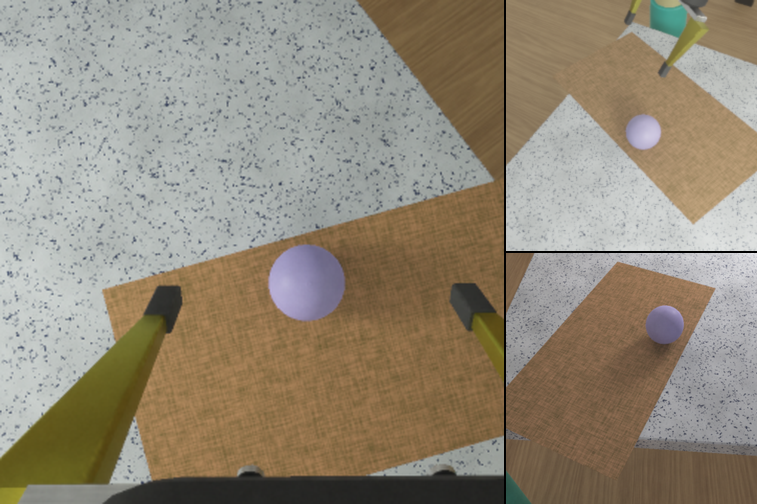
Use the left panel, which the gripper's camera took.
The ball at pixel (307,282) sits 34 centimetres from the camera.
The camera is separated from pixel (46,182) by 41 centimetres.
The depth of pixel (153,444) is 40 centimetres.
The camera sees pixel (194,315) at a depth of 40 centimetres.
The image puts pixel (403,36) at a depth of 116 centimetres.
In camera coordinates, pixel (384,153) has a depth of 40 centimetres.
